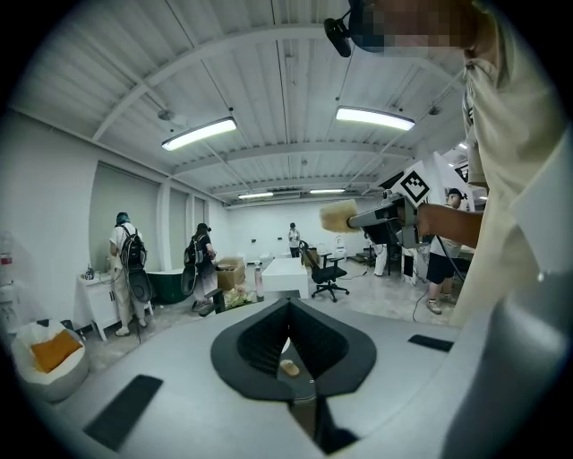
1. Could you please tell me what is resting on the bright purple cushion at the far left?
The cushion at the far left is actually orange, not purple.
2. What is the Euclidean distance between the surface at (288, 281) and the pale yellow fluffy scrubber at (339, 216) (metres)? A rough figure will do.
2.0
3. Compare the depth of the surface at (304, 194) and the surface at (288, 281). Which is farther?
surface at (304, 194)
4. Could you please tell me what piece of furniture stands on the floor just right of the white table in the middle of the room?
A black office chair.
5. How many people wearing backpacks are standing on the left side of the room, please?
Two people.
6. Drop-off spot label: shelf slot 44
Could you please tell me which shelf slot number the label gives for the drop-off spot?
Shelf slot 44.
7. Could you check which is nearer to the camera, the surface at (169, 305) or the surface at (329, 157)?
surface at (169, 305)
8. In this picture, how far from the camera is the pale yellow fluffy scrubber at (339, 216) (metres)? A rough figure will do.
0.3
